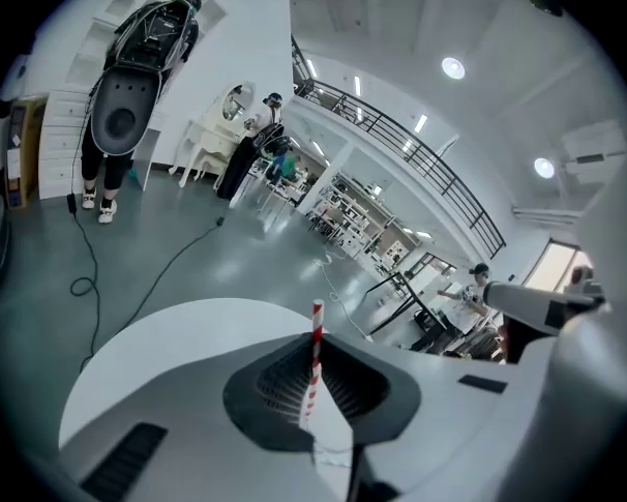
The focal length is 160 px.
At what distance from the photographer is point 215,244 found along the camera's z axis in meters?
1.294

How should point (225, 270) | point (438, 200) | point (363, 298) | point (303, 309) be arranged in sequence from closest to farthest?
point (225, 270) < point (303, 309) < point (363, 298) < point (438, 200)

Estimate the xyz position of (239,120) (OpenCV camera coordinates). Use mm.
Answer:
(-1124, -1985, 1857)

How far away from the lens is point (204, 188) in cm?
191.1

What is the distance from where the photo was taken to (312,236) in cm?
356.7

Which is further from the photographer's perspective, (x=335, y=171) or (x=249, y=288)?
(x=335, y=171)

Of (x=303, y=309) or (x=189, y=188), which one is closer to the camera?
(x=303, y=309)

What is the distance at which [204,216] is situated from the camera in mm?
1470

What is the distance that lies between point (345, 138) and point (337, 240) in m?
2.813

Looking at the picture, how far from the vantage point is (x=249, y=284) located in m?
1.238

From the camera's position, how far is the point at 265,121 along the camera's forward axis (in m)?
1.611

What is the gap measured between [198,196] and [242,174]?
0.673m

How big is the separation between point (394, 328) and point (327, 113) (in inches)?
211.58

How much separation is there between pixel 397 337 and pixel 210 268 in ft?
8.974

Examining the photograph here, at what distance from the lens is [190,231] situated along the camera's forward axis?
1183 mm

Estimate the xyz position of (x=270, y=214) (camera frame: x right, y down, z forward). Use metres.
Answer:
(-0.816, -0.691, 2.885)

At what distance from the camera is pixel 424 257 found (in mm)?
5883
